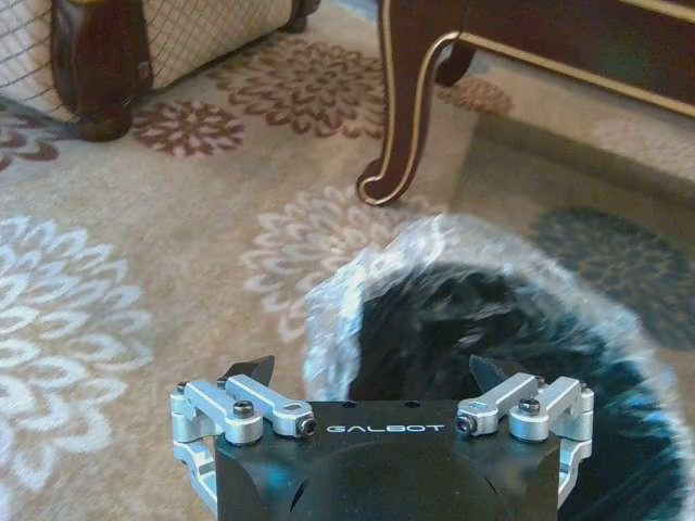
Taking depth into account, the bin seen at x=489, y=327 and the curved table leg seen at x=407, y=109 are 458 mm apart.
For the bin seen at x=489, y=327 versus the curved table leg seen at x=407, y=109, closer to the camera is the bin.
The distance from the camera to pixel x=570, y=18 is 514 mm.
